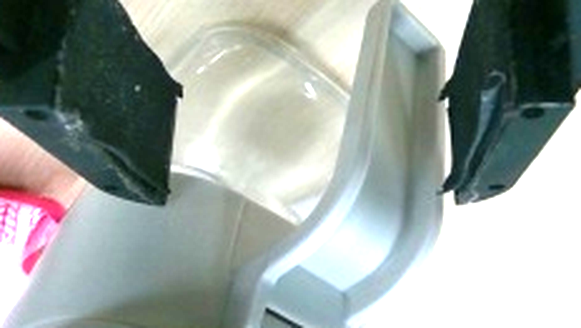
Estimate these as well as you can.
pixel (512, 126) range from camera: 7.1 centimetres
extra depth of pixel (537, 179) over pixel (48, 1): 10.9 centimetres
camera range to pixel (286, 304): 9.3 centimetres
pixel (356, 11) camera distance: 15.9 centimetres
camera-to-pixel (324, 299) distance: 9.7 centimetres
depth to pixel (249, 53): 17.5 centimetres
